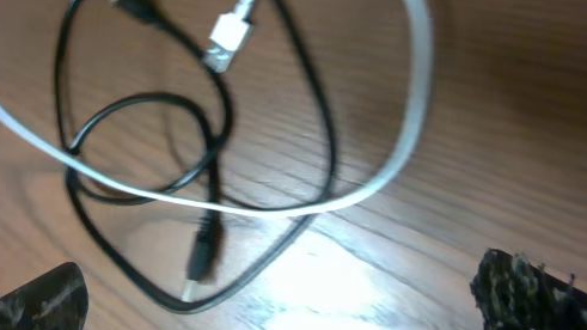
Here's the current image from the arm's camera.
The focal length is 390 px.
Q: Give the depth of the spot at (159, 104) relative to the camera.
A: 205 millimeters
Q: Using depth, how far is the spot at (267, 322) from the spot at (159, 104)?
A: 126 millimeters
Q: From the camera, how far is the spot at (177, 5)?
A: 195 millimeters
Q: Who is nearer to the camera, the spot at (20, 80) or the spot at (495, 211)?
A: the spot at (495, 211)
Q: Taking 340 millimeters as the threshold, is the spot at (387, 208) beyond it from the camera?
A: no
